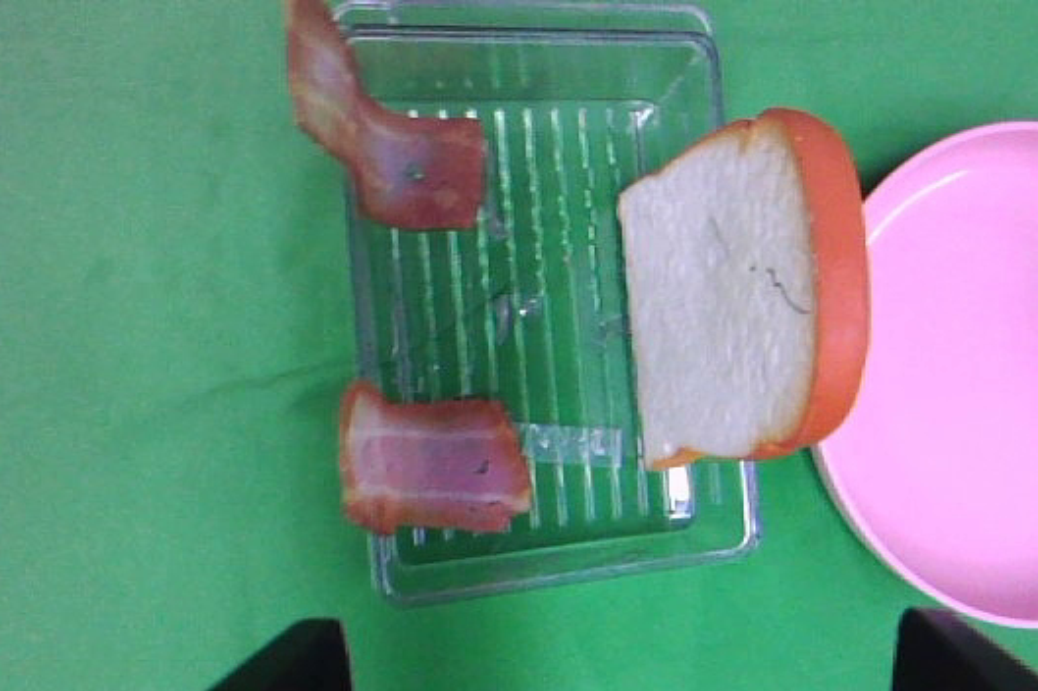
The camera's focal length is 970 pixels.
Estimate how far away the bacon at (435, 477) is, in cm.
36.0
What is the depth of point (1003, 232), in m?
0.423
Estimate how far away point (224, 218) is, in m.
0.346
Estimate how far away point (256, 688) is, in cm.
9.7
